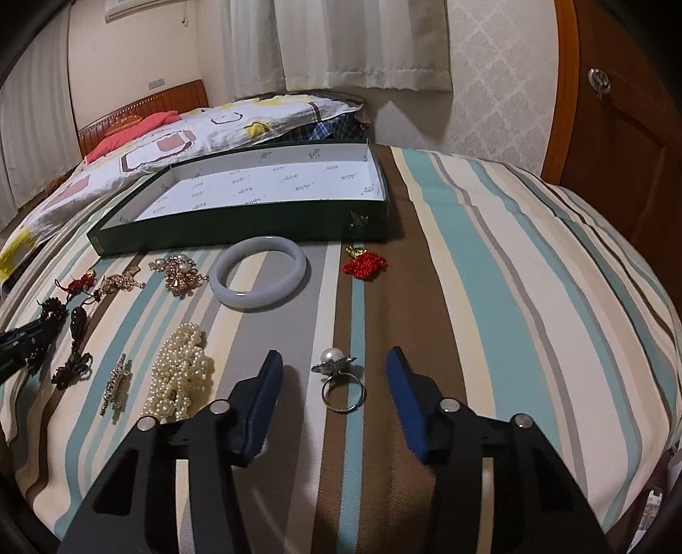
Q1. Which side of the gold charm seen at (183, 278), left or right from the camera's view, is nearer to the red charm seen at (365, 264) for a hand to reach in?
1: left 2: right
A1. 2

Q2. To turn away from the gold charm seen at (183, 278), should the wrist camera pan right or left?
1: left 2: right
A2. 2

